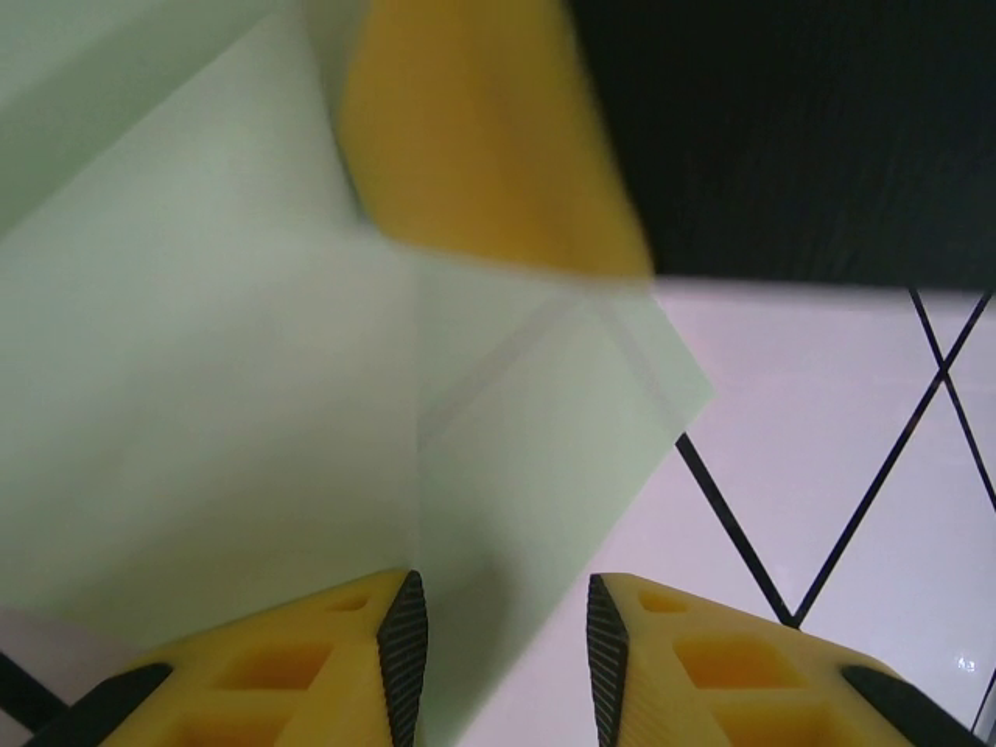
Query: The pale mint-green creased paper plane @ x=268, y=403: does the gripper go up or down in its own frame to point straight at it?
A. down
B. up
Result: B. up
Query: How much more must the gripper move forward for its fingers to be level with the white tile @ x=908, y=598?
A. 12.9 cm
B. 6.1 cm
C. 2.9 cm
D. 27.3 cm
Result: B. 6.1 cm
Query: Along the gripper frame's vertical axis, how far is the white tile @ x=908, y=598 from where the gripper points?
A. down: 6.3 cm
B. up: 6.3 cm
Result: A. down: 6.3 cm
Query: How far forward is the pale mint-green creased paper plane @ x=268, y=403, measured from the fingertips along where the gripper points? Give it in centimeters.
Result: 0.6 cm
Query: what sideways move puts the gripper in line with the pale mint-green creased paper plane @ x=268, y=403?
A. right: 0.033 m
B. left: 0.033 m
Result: B. left: 0.033 m
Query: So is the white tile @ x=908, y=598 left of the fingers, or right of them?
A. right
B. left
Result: A. right
